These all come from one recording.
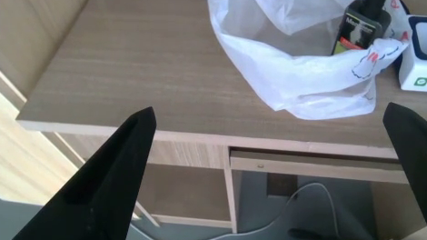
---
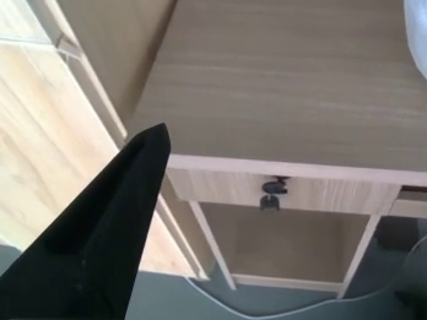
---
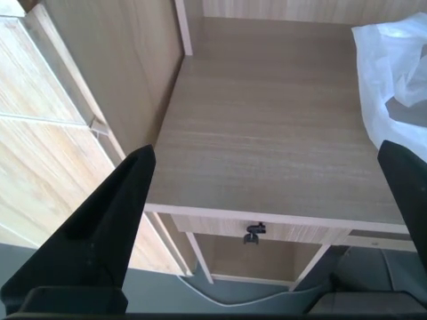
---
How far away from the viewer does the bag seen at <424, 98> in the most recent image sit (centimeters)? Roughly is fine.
approx. 47 cm
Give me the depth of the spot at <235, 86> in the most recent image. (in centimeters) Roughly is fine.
approx. 53 cm
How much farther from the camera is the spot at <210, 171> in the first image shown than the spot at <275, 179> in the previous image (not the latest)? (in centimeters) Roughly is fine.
58 cm
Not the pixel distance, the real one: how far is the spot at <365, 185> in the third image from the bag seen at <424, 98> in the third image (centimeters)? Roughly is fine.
approx. 21 cm
